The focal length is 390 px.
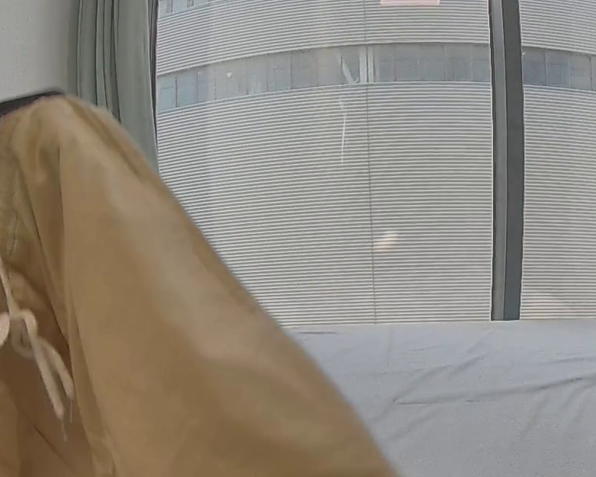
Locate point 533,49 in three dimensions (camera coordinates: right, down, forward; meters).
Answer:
(0.825, -0.767, 1.311)

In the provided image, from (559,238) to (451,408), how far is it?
0.98 m

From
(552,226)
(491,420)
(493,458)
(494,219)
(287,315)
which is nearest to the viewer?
(493,458)

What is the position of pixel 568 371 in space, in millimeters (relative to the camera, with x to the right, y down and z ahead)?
(647, 294, 764)

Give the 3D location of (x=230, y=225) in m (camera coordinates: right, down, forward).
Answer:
(-0.278, -0.058, 1.691)

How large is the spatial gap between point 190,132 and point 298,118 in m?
0.46

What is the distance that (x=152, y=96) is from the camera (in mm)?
1702

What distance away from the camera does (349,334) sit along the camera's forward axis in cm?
128.7

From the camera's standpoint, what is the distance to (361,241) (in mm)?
1568

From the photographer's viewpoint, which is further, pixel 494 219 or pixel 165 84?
pixel 165 84

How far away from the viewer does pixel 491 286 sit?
4.735 ft

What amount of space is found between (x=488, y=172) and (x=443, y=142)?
0.21m

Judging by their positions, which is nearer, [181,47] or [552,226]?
[552,226]

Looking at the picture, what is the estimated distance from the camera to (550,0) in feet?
4.26

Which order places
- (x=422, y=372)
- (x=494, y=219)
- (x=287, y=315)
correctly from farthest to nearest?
(x=287, y=315), (x=494, y=219), (x=422, y=372)

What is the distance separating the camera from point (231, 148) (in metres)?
1.68

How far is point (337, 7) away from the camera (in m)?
1.58

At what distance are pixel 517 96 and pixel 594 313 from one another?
87.9 centimetres

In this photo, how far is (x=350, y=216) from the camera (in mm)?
1578

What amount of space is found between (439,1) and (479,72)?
34.3 cm

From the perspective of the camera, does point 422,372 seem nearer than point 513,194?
Yes

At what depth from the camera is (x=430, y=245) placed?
1.50 metres

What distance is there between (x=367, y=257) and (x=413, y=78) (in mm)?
733
